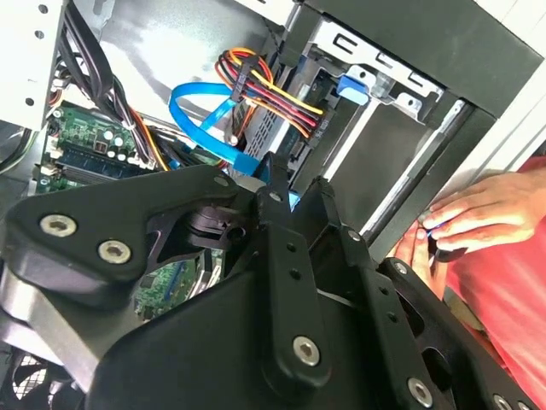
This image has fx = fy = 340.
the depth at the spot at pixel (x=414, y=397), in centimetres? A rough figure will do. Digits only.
6
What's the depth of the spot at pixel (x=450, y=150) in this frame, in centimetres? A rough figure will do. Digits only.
20
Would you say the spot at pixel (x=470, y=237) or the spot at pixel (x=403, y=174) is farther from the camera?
spot at pixel (x=470, y=237)
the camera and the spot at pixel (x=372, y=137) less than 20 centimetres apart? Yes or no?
No.
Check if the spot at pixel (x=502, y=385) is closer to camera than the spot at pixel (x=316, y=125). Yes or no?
Yes.
